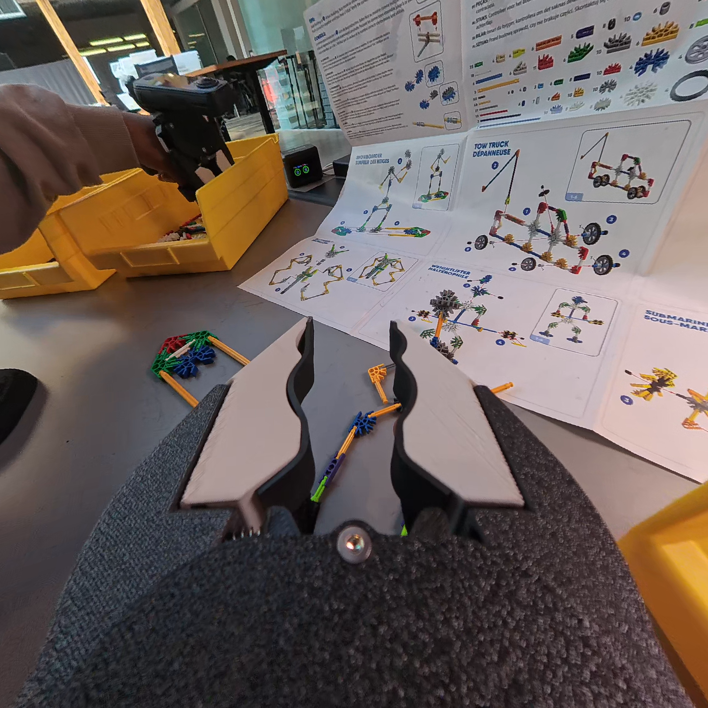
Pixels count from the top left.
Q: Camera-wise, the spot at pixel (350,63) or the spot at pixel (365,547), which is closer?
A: The spot at pixel (365,547)
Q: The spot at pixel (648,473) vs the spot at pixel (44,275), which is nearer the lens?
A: The spot at pixel (648,473)
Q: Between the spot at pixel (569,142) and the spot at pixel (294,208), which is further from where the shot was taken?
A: The spot at pixel (294,208)
